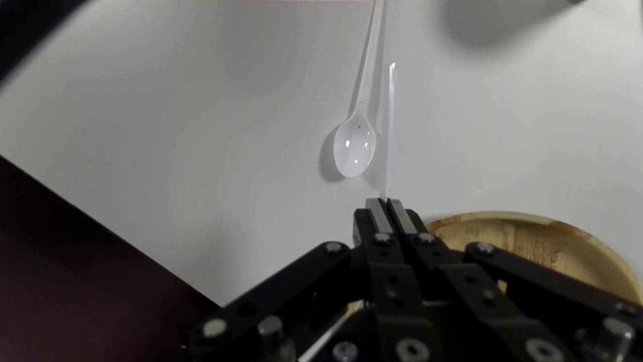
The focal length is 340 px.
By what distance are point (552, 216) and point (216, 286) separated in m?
0.336

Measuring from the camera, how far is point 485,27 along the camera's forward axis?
0.948ft

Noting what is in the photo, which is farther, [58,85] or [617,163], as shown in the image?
[58,85]

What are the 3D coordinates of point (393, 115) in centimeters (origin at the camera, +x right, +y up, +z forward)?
(7.0, 5.9, 31.3)

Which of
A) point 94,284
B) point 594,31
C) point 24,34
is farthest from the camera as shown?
point 94,284

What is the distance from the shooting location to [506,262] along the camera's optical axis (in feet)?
0.373

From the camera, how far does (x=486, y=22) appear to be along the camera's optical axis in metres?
0.288

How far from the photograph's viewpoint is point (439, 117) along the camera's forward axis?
30.7cm

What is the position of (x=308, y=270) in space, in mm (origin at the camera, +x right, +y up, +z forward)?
(-2, -28, 107)

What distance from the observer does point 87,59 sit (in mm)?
355

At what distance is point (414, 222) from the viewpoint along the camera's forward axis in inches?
5.69

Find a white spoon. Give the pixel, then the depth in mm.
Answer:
[355, 144], 312 mm

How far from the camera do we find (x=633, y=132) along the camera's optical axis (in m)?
0.283

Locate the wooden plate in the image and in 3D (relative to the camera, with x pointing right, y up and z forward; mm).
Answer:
[552, 246], at (203, -56, 297)

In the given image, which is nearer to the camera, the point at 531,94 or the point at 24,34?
the point at 531,94

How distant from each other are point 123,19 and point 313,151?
0.229m

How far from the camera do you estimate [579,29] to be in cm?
27.8

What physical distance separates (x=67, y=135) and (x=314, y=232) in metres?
0.289

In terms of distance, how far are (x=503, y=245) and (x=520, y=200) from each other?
0.140 feet
